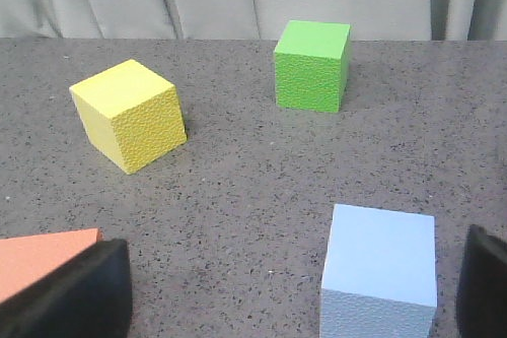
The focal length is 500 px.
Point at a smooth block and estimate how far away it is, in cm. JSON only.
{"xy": [378, 282], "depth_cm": 26.4}
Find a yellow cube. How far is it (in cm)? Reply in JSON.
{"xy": [128, 108], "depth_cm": 38.4}
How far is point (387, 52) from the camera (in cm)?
55.3
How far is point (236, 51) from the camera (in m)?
0.562
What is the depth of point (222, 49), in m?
0.565
